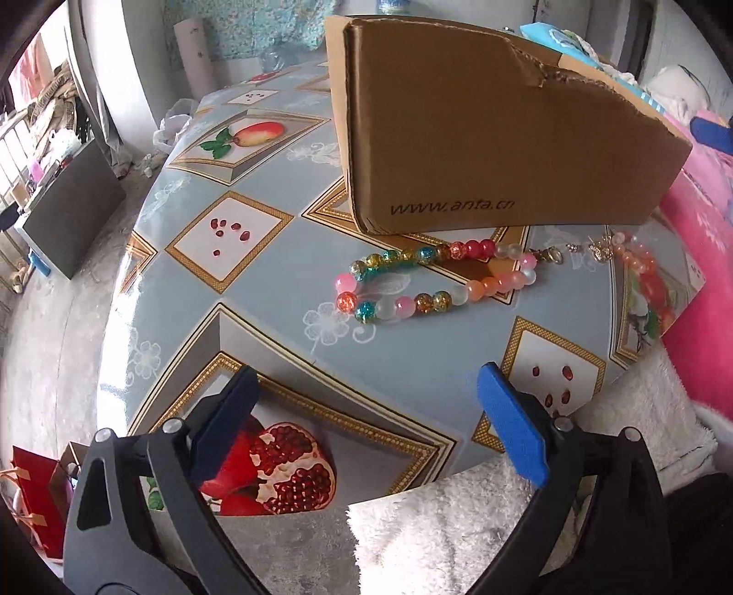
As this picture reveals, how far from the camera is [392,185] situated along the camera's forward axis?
12.7cm

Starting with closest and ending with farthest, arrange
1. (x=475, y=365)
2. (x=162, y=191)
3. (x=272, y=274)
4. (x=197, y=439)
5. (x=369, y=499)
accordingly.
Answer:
(x=197, y=439)
(x=369, y=499)
(x=475, y=365)
(x=272, y=274)
(x=162, y=191)

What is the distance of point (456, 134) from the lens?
10.6cm

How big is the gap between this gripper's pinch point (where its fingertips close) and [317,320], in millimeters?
32

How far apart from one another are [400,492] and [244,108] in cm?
41.1

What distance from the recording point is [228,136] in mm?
238

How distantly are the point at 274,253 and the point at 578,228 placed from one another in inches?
8.65

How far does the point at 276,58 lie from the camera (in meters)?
1.284

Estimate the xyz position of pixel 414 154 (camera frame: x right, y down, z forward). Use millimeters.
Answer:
(21, -61, 113)

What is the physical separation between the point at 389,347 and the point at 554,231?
0.147 meters

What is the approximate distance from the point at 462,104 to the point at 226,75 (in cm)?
220.7

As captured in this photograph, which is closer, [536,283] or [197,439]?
[197,439]

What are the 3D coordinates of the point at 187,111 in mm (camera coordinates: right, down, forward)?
(-1099, -1096, 1178)

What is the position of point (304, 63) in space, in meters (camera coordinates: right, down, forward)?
(-0.127, -0.456, 0.415)

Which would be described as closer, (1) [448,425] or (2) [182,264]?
(1) [448,425]

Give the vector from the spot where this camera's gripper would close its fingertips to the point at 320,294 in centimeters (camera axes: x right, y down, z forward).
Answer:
(-2.4, -3.3, 0.9)

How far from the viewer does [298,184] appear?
0.188 metres

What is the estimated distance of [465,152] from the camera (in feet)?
0.374

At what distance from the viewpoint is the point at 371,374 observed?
11.8 centimetres

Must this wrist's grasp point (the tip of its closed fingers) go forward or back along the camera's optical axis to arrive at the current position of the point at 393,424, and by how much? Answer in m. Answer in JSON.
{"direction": "back", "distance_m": 0.024}

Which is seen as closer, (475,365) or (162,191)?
(475,365)

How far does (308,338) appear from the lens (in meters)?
0.127

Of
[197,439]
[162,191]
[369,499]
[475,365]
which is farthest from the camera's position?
[162,191]

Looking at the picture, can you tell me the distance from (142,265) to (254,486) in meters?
0.161

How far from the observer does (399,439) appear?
0.103m

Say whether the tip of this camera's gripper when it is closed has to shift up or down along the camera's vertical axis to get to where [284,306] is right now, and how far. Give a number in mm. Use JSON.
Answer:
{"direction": "up", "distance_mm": 27}

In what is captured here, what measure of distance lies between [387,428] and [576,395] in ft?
0.324
